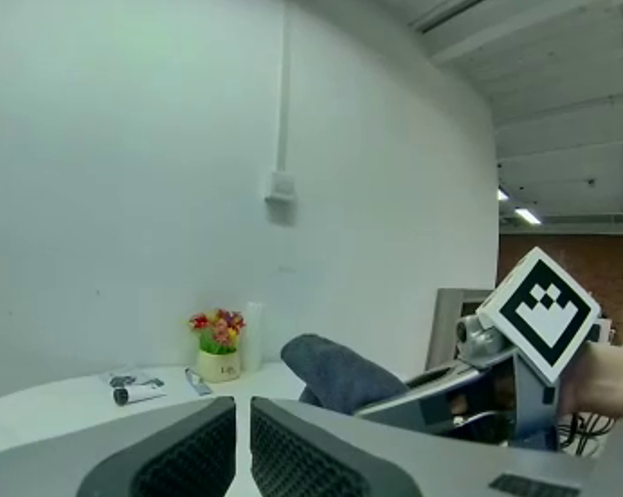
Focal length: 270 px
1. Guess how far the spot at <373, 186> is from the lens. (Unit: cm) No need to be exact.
That's 116cm.
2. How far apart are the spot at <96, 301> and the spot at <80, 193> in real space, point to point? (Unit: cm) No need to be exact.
Best guess: 30cm.
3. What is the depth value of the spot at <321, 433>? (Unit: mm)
Maybe 79mm.
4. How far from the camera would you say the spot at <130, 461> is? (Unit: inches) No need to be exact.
About 2in from the camera.
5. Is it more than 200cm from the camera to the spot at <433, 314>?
No
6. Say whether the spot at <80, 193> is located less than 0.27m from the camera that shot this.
No
